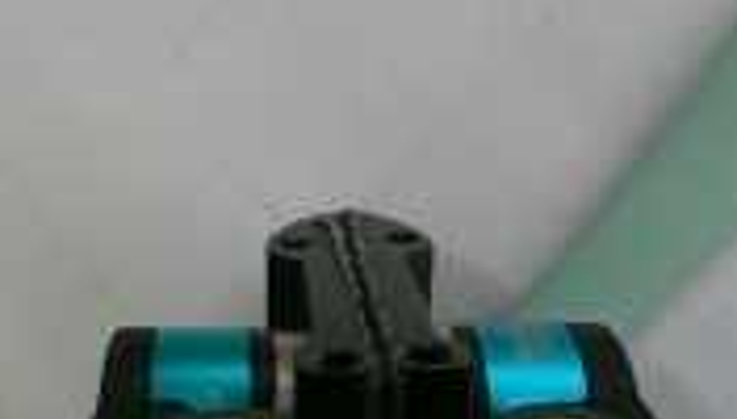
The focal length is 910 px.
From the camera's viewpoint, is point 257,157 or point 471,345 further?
point 257,157

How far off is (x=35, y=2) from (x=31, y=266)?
0.148 ft

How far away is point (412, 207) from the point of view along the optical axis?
0.384 feet

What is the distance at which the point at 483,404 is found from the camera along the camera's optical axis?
0.256 feet

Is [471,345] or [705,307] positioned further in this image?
[705,307]

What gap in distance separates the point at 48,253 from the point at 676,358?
8.3cm

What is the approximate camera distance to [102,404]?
79 mm

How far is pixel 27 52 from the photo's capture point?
140mm

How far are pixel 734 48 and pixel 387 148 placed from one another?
4.2cm

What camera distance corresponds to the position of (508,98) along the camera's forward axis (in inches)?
4.69

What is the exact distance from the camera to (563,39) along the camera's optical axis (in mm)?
120

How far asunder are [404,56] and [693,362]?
52 millimetres

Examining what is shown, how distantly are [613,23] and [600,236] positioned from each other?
0.03m

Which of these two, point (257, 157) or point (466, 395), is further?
point (257, 157)

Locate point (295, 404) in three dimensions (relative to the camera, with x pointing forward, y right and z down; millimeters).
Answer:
(75, -6, 16)

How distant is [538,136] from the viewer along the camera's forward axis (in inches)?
4.59

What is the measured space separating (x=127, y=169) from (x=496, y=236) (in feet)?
0.17

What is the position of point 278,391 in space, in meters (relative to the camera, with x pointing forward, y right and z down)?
(0.079, -0.008, 0.016)

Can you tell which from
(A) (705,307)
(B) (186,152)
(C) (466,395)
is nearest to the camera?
(C) (466,395)

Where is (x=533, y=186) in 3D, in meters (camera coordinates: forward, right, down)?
(0.114, 0.020, -0.003)

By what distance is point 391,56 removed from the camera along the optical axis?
125 millimetres

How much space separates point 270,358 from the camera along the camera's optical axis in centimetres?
8.2

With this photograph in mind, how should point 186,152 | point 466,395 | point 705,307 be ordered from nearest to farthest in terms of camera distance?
1. point 466,395
2. point 705,307
3. point 186,152
